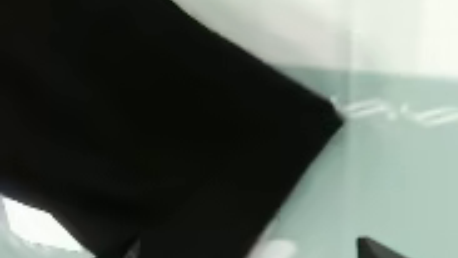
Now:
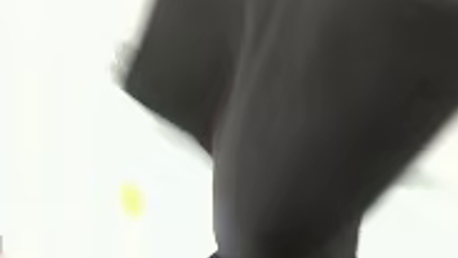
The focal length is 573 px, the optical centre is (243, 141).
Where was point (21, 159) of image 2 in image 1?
out of view
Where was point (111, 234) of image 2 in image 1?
out of view
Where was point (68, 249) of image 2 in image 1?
out of view
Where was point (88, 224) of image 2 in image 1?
out of view
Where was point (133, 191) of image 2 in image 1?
out of view
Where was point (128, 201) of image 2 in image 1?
out of view
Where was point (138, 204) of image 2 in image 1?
out of view
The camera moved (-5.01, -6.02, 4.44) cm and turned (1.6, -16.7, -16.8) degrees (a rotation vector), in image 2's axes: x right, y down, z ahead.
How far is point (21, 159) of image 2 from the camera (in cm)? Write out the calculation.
In image 1: out of view, so can't triangulate
Depth by eye ~ 68.2 cm
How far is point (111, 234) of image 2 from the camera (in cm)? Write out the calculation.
In image 1: out of view, so can't triangulate
Depth by eye ~ 57.1 cm
